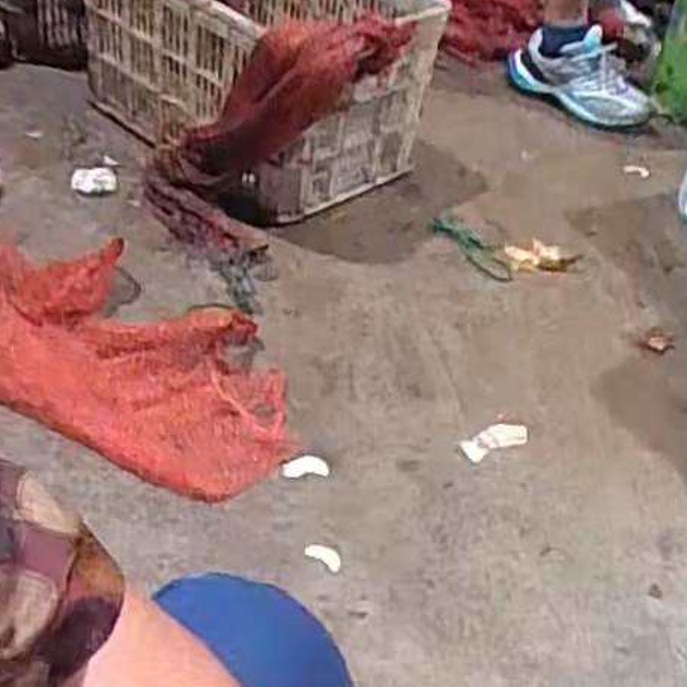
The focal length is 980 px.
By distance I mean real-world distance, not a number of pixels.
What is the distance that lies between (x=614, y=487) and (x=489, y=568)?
202 millimetres

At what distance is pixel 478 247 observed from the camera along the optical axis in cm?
146.3

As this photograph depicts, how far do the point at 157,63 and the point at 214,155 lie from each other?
6.86 inches

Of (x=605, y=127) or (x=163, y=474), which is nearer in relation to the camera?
(x=163, y=474)

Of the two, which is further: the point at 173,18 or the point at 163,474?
the point at 173,18

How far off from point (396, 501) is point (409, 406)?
15.6 cm

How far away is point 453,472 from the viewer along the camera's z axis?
3.685 ft

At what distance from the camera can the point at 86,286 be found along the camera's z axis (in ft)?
3.876

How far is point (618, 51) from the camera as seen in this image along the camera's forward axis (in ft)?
6.220

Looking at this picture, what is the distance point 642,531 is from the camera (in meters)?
1.084

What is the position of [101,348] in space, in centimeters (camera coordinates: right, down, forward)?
(-29.0, 0.6, 116.9)

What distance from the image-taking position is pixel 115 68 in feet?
5.259

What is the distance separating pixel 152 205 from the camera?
1477mm

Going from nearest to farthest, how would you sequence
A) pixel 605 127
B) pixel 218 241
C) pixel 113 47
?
pixel 218 241
pixel 113 47
pixel 605 127

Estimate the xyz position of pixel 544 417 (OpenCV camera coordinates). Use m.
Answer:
(0.252, 0.092, 1.216)

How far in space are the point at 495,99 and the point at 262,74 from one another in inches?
24.57

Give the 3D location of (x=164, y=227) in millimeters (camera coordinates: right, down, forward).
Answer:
(-261, -169, 1434)

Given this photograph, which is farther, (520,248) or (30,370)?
(520,248)

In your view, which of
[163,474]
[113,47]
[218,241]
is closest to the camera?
[163,474]

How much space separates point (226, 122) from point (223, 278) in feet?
0.797

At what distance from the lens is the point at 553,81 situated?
6.156 feet

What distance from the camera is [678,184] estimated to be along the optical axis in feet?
5.311

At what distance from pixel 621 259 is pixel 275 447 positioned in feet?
2.172
